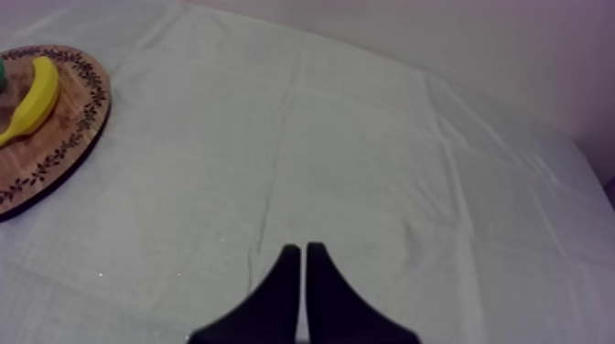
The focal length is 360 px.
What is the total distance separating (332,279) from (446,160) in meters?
0.402

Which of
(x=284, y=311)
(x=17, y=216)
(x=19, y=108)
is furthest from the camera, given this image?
(x=19, y=108)

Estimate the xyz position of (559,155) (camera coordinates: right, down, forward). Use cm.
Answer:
(47.0, -3.4, 57.6)

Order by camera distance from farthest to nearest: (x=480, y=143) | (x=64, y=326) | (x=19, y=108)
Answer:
(x=480, y=143)
(x=19, y=108)
(x=64, y=326)

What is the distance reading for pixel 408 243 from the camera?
0.334 m

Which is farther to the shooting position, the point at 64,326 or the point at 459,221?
the point at 459,221

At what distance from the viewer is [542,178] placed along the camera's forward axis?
0.495 metres

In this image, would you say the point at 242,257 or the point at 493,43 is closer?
the point at 242,257

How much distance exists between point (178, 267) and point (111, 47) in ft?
1.210

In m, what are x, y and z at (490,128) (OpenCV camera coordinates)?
(0.291, -0.076, 0.550)

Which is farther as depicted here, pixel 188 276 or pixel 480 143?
pixel 480 143

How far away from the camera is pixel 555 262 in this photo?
0.371 m

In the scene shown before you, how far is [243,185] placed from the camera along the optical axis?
336 mm

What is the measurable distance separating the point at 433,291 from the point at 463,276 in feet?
0.143

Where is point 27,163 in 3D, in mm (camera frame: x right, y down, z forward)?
(-294, -10, 273)

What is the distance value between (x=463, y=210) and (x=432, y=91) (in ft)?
0.842

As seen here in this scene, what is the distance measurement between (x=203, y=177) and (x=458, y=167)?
31.6 cm

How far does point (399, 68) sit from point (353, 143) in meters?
0.247

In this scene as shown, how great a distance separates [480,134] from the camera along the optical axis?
1.714ft

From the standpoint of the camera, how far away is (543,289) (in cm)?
33.2

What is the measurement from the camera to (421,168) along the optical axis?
1.380ft

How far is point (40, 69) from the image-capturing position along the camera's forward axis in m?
0.319

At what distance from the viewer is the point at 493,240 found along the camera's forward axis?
369 mm
